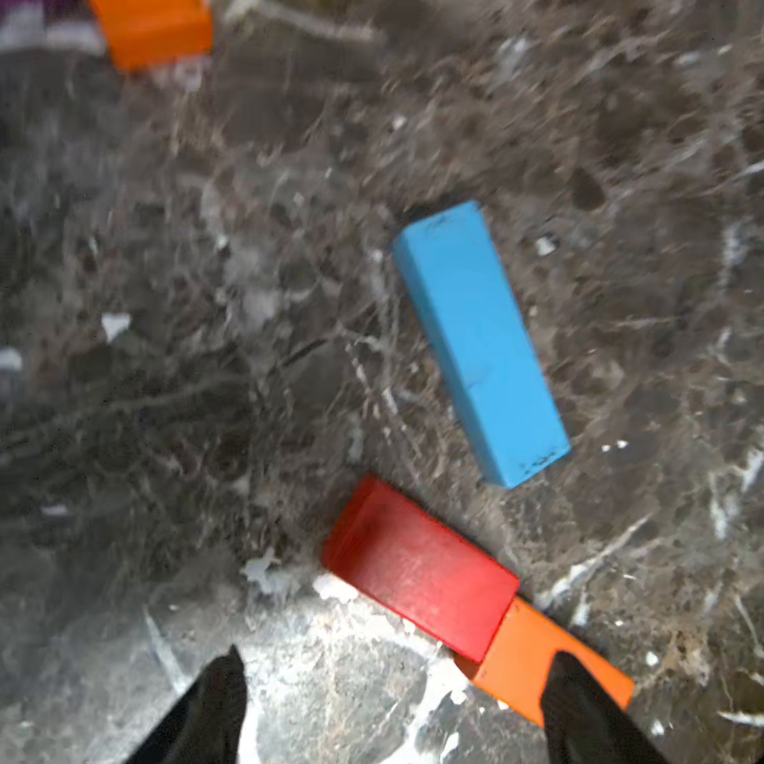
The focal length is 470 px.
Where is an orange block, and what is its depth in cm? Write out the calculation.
Location: (152, 30)
Endpoints: (105, 35), (212, 35)
Apparent span = 212 - 105 = 107 px
Real span ≈ 2.8 cm
Distance = focal length · real span / apparent span = 470 · 2.8 / 107 = 12.3 cm
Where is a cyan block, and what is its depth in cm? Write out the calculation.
Location: (450, 266)
Endpoints: (430, 217), (533, 474)
Apparent span = √((533 - 430)² + (474 - 217)²) = 277 px
Real span ≈ 8.6 cm
Distance = focal length · real span / apparent span = 470 · 8.6 / 277 = 14.6 cm
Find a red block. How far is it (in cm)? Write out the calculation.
Location: (390, 549)
Endpoints: (340, 516), (501, 620)
Apparent span = √((501 - 340)² + (620 - 516)²) = 192 px
Real span ≈ 6.2 cm
Distance = focal length · real span / apparent span = 470 · 6.2 / 192 = 15.2 cm
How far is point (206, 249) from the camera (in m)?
0.143
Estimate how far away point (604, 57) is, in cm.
19.0
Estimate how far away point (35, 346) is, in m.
0.129
